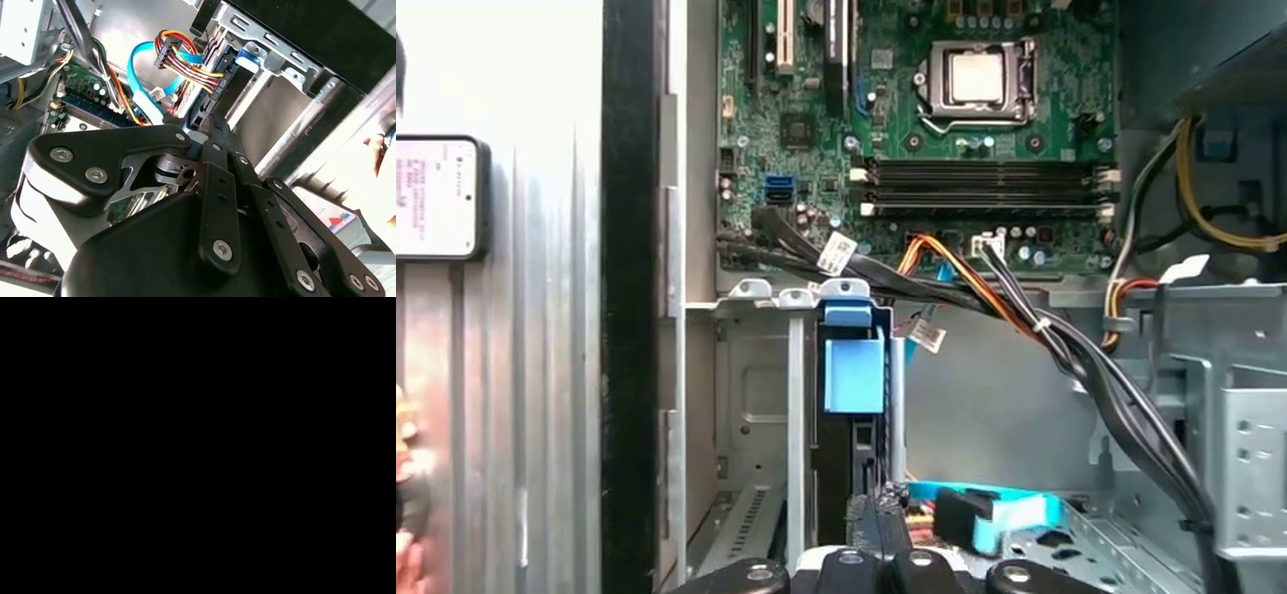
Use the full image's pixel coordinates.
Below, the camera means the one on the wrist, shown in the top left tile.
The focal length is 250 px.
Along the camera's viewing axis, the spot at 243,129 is 33.7cm out.
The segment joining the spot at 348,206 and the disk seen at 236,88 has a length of 40.4cm.
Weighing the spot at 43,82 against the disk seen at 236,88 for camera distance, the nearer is the disk seen at 236,88.
